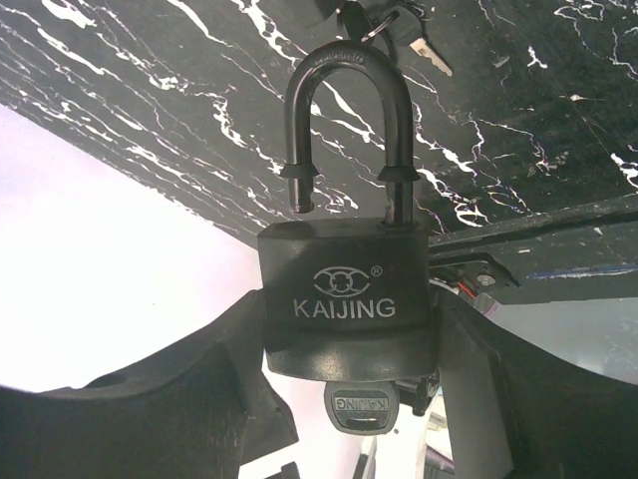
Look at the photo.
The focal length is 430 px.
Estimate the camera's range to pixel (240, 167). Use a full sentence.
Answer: In this image, the depth of pixel (240, 167) is roughly 45.2 cm.
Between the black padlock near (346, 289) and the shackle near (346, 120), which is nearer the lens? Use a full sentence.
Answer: Looking at the shackle near (346, 120) and the black padlock near (346, 289), the camera sits closer to the black padlock.
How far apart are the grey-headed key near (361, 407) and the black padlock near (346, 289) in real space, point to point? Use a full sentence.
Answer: The distance of the grey-headed key near (361, 407) from the black padlock near (346, 289) is about 4.8 cm.
